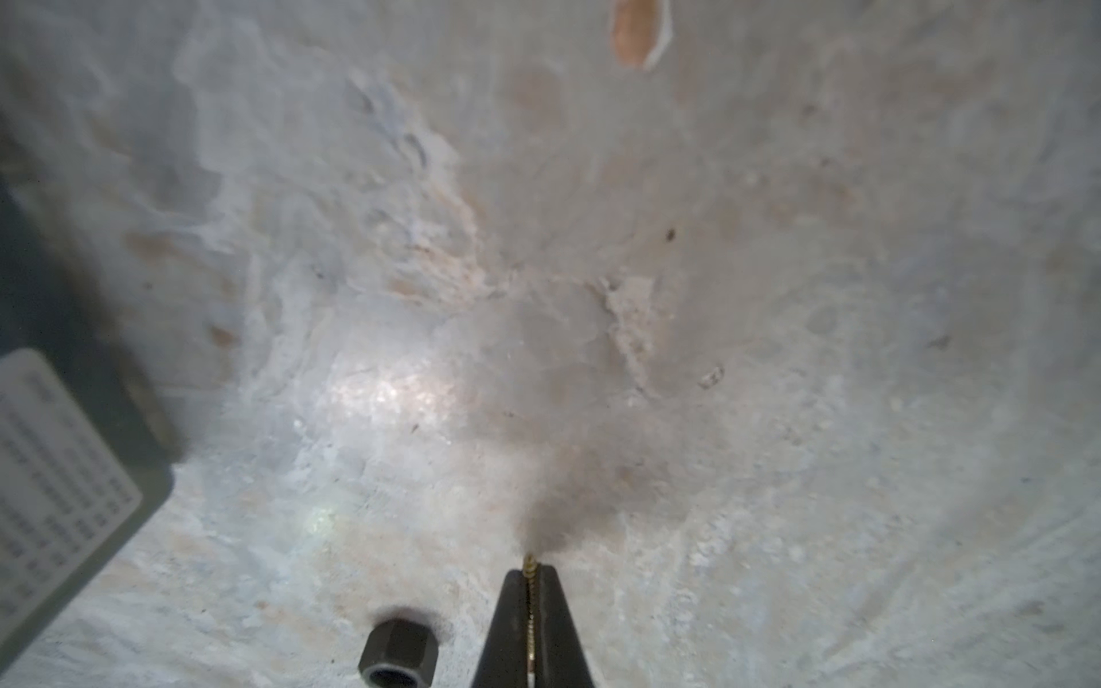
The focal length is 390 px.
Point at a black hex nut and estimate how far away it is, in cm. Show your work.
Pixel: (399, 657)
Opposite edges: (363, 653), (437, 653)
Apparent span = 437 − 363 = 74 px
True span ≈ 2.3 cm
Distance from the camera = focal length × true span ÷ apparent span = 390 × 2.3 ÷ 74 = 12.1 cm
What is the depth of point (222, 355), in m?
0.078
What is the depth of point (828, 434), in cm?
7.9
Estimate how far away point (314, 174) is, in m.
0.061
